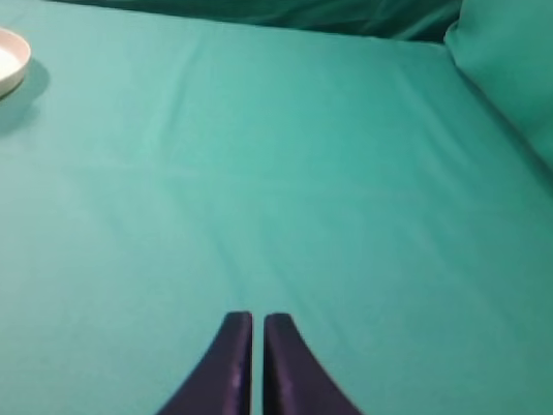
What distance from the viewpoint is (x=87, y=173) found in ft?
1.268

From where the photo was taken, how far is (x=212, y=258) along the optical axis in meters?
0.330

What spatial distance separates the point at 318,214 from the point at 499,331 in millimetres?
138

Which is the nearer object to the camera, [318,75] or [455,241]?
[455,241]

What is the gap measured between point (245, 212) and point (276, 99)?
18.1cm

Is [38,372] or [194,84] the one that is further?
[194,84]

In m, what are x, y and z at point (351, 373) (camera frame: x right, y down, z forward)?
(0.040, 0.088, 0.275)

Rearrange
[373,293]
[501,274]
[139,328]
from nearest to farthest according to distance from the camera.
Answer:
[139,328], [373,293], [501,274]

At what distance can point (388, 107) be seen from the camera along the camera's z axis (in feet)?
1.700

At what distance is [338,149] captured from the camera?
0.449m

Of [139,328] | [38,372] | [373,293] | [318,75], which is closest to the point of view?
[38,372]

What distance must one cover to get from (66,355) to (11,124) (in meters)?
0.250

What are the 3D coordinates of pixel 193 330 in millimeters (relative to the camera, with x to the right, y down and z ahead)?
(-46, 69, 284)

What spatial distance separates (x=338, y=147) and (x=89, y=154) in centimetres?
21.0

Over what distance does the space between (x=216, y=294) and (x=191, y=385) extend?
224 millimetres

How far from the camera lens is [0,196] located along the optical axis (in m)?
0.357

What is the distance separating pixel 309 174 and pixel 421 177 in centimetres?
9.3

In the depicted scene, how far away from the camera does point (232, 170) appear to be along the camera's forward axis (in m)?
0.409

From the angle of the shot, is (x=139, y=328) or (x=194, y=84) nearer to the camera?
(x=139, y=328)

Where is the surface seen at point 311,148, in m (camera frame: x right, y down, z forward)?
(0.030, -0.051, 0.445)

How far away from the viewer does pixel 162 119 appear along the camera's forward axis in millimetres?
460

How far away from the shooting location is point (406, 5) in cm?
68.4

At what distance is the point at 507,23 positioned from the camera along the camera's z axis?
20.37 inches
